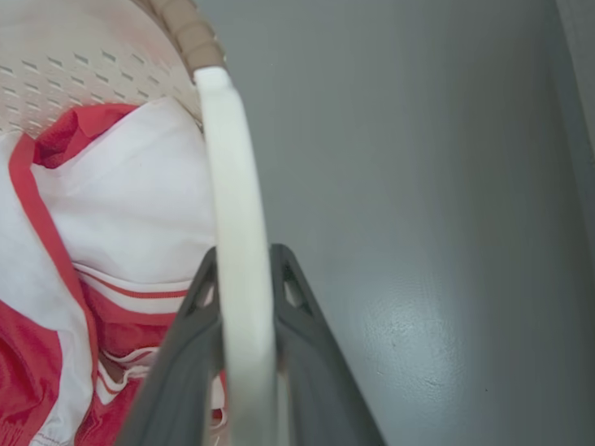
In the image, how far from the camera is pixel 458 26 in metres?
0.233

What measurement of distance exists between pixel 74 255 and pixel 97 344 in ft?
0.172

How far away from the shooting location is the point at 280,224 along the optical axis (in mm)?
227

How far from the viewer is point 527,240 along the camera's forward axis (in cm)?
21.9

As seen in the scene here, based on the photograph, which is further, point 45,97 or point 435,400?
point 435,400

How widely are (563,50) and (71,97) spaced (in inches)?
9.96

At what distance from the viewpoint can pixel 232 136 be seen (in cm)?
8.4

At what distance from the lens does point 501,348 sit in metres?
0.215

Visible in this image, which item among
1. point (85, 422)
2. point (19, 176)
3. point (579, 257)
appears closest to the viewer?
point (19, 176)

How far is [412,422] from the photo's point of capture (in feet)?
0.699

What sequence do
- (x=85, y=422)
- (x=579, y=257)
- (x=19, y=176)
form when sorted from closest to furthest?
(x=19, y=176)
(x=85, y=422)
(x=579, y=257)

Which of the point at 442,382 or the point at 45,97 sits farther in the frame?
the point at 442,382

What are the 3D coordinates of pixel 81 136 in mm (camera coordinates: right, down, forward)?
(-107, -44, 186)

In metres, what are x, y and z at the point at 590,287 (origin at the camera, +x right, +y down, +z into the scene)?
(0.143, 0.032, 0.214)

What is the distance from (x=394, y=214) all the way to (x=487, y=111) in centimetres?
7.3

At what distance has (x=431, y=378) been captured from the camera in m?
0.215

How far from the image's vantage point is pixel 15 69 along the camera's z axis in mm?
150

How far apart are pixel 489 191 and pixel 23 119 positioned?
243 millimetres

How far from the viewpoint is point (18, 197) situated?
0.514 ft

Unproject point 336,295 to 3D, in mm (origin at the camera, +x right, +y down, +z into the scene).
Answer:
(21, 39, 221)

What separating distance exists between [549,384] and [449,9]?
8.02 inches

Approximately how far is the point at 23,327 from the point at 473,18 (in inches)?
11.36
